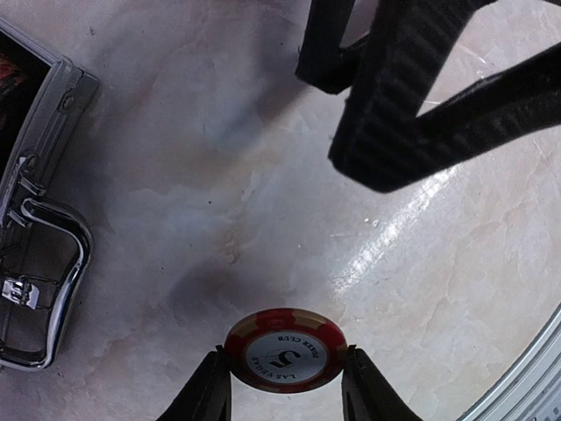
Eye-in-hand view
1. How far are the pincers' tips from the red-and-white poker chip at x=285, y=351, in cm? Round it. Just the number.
1
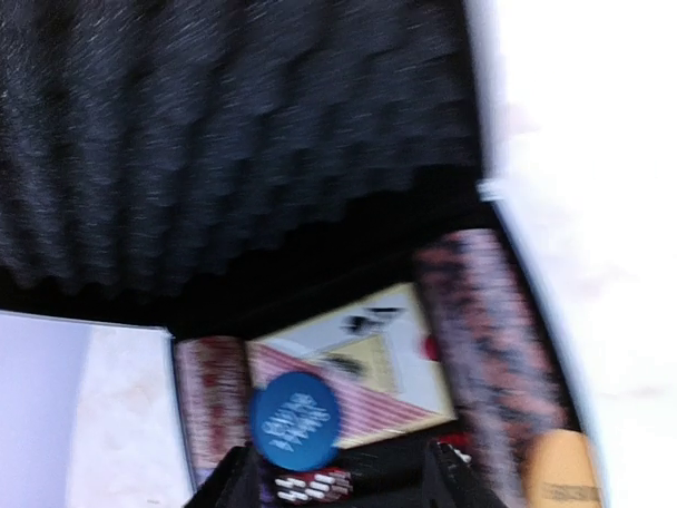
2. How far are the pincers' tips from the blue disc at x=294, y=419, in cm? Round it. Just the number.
9
